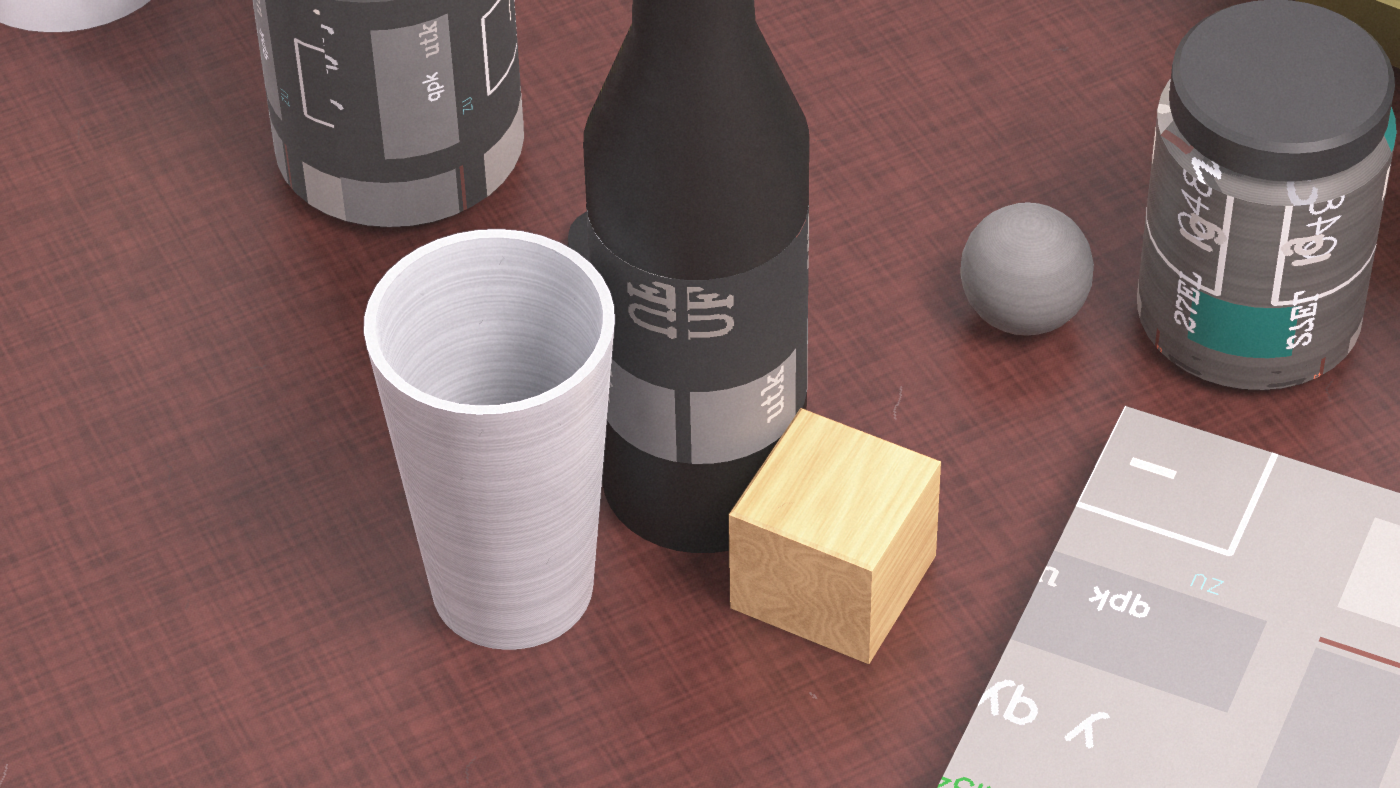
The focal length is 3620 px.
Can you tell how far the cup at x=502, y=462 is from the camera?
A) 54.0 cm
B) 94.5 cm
B) 94.5 cm

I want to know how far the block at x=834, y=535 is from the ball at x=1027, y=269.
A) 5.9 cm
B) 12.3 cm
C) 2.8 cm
B) 12.3 cm

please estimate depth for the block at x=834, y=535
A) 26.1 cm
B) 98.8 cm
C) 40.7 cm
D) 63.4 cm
B) 98.8 cm

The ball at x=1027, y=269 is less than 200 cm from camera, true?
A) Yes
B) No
A) Yes

